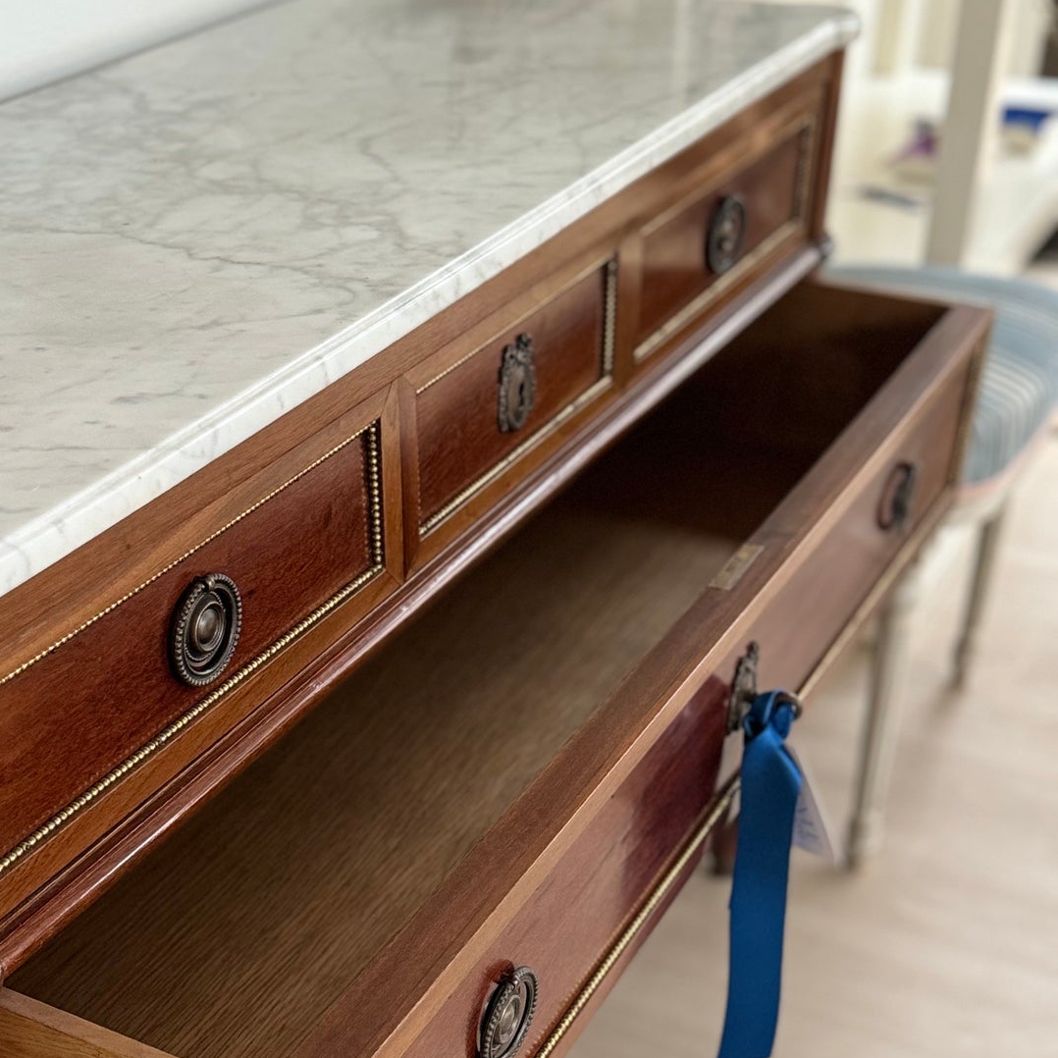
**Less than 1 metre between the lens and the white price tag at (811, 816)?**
no

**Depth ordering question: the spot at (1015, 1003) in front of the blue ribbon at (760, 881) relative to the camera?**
no

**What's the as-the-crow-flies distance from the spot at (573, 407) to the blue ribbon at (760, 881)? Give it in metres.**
about 0.316 metres

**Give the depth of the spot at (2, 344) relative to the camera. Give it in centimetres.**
about 137.4 centimetres

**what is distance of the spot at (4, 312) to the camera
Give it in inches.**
about 55.5 inches

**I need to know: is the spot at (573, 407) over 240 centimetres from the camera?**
no

